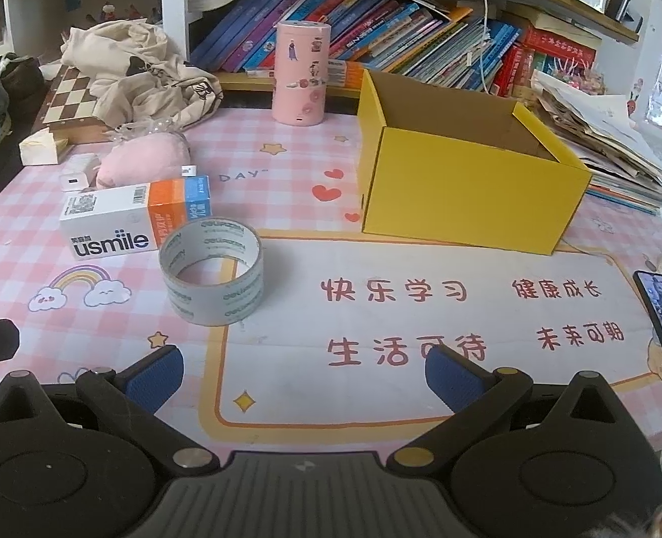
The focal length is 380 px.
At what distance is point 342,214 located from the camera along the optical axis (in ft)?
1.35

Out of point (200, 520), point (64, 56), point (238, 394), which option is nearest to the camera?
point (200, 520)

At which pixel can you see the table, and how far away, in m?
(417, 317), 0.319 m

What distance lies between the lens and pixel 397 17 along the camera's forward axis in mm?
582

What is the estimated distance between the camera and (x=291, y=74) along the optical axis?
51.3cm

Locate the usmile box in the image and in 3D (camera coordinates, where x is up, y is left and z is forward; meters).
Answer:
(136, 221), at (0.043, 0.175, 0.307)

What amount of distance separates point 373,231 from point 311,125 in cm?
27.8

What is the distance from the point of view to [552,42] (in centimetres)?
61.2

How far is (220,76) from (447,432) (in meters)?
0.71

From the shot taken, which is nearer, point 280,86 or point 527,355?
point 527,355

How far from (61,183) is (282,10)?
19.12 inches

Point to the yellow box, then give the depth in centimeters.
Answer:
[462,191], 35.0 centimeters

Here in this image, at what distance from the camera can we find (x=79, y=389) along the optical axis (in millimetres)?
68

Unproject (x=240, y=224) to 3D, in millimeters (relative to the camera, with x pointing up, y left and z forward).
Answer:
(37, 76, 310)

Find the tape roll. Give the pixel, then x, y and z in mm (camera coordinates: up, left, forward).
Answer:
[213, 271], at (-3, 105, 327)

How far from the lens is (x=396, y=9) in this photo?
22.57 inches

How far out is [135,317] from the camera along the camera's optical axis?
0.28 metres

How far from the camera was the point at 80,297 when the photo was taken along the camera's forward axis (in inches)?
11.11

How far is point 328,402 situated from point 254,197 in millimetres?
254

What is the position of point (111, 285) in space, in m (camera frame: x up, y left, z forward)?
(-0.016, 0.196, 0.298)

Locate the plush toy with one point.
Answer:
[144, 163]

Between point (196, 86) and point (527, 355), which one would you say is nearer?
point (527, 355)
